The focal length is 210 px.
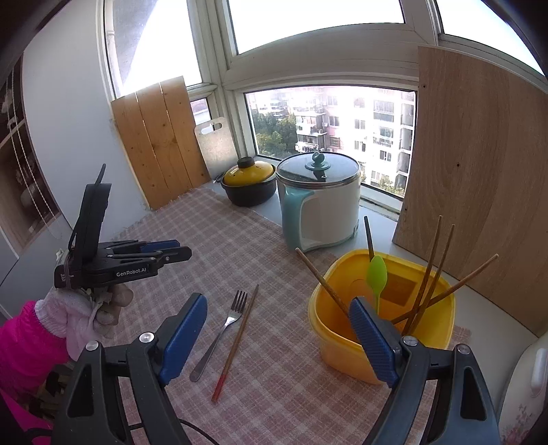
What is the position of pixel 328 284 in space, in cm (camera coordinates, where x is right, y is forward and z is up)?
(5.0, 19.3, -4.5)

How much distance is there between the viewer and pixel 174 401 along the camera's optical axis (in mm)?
223

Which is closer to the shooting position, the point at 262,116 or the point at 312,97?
the point at 312,97

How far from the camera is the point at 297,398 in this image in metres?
0.221

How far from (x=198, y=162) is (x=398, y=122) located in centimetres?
68.3

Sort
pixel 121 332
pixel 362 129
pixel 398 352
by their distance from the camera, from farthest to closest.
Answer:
1. pixel 362 129
2. pixel 121 332
3. pixel 398 352

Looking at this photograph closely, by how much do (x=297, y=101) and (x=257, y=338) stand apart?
0.643 meters

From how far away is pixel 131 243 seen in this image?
0.787ft

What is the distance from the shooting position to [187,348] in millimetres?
82

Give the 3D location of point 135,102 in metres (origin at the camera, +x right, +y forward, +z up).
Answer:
(-0.459, 0.464, 0.444)

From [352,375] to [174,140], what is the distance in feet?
2.660

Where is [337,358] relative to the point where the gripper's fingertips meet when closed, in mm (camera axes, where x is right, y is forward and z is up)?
(66, 65, -94)

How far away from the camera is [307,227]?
0.383 metres

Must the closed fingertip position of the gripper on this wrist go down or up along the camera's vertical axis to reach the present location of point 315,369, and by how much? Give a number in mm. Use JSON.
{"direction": "down", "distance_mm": 149}

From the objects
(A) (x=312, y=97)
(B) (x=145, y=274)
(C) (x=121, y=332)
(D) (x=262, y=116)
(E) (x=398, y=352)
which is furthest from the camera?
(D) (x=262, y=116)

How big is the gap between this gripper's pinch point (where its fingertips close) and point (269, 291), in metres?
0.247

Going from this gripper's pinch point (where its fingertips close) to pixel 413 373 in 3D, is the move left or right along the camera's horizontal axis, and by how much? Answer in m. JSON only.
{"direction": "right", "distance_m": 0.046}

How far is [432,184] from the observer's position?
0.292 meters

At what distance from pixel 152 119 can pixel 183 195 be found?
1.041 feet

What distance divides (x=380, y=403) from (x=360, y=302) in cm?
22.8

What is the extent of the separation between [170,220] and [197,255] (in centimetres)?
23.3

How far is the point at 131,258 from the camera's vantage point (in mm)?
182

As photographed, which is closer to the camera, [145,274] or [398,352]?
[398,352]

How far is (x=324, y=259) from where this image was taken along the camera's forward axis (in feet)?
1.325

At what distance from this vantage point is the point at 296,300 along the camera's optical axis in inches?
13.64

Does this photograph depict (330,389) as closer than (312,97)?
Yes

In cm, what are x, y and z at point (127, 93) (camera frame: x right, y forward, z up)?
(-52.4, 46.8, 51.1)
